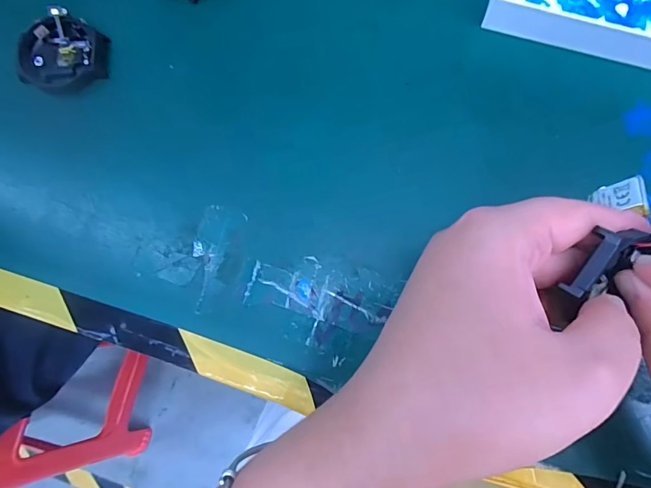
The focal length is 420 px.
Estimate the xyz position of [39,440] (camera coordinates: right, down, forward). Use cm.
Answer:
(-60.2, 41.5, 87.8)

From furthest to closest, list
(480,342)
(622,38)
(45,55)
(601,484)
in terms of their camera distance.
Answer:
(45,55) → (622,38) → (601,484) → (480,342)

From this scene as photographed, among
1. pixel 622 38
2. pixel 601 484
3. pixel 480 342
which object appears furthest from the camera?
pixel 622 38

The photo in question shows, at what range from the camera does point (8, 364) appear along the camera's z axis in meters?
0.477

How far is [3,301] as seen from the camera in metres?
0.249

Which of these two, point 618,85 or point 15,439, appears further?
point 15,439

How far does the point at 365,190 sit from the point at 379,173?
0.048 ft

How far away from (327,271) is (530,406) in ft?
0.475

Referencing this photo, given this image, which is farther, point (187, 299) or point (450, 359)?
point (187, 299)

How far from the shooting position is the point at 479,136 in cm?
26.1

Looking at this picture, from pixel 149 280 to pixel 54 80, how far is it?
0.145 meters

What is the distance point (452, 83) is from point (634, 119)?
0.350 feet

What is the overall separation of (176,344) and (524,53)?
10.41 inches

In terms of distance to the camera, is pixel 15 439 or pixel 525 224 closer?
pixel 525 224

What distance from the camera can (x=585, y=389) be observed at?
0.365 ft

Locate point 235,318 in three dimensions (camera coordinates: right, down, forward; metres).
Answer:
(-0.051, 0.043, 0.241)

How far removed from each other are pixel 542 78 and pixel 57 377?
61.7cm

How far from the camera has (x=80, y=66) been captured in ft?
0.899

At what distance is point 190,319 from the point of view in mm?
243

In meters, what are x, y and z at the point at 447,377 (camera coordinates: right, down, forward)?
(0.035, 0.038, 0.118)

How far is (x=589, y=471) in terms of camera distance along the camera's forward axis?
0.215 meters

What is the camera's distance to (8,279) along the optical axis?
252 millimetres

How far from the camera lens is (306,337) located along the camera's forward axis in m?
0.236
